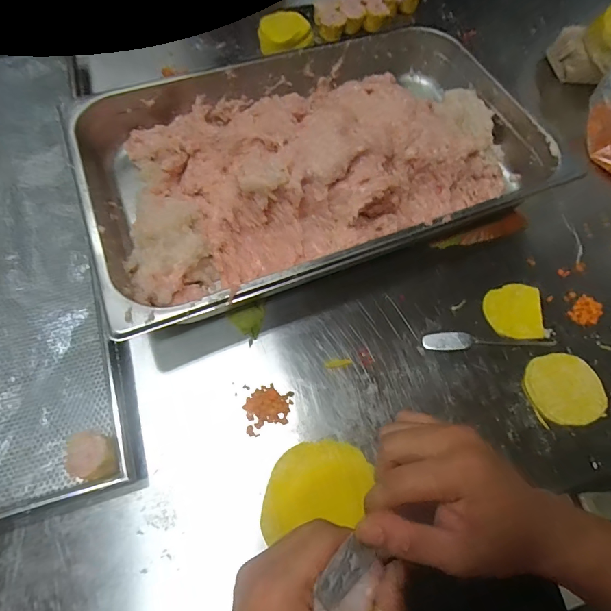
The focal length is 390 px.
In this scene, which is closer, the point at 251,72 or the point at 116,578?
the point at 116,578

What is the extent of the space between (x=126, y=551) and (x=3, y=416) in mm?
171

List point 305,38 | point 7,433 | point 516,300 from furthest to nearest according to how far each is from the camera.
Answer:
point 305,38
point 516,300
point 7,433

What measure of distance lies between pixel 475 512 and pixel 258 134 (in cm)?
38.9

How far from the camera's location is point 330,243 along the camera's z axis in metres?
0.411

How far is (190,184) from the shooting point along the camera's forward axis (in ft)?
1.535

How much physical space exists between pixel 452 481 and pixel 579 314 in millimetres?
312

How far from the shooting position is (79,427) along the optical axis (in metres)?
0.359

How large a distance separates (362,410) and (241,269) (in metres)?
0.192

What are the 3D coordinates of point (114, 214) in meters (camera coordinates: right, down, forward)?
(-0.219, -0.104, 0.451)

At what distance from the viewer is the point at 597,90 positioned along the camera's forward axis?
20.53 inches

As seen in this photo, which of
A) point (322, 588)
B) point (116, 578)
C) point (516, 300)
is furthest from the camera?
point (516, 300)

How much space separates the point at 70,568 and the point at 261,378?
21.7cm

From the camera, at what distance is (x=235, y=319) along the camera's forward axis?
1.359 feet

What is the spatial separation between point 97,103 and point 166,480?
16.60 inches

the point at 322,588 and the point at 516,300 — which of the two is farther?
the point at 516,300

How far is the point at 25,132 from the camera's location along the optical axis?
1.670ft

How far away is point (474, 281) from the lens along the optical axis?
0.448m

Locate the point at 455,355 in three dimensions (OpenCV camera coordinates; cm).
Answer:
(15.7, 5.2, 41.2)

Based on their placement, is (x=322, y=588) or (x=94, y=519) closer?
(x=322, y=588)

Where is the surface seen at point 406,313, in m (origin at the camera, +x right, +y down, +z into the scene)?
(0.111, 0.009, 0.433)

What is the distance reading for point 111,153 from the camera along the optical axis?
489 mm

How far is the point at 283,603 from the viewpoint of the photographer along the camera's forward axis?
0.198 metres
